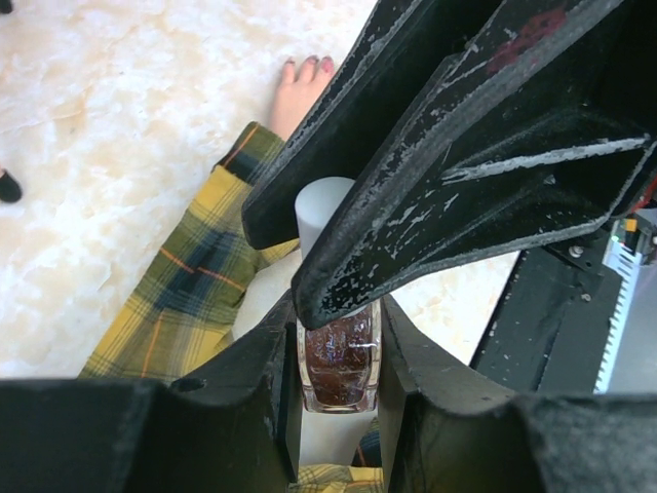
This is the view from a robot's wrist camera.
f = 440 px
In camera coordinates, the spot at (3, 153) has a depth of 0.404 meters.
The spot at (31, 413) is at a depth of 0.033 meters.
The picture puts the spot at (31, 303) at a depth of 0.357 meters.
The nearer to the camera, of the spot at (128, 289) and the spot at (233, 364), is the spot at (233, 364).
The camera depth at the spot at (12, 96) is 0.432 meters.
